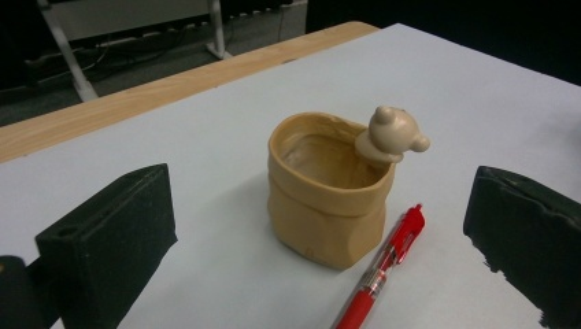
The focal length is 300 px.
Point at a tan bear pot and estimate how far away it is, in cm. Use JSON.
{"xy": [328, 188], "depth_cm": 15.5}
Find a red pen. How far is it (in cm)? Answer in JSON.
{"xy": [380, 273], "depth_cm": 19.3}
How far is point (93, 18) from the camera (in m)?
1.38
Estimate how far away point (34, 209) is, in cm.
22.8
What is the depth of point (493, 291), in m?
0.20
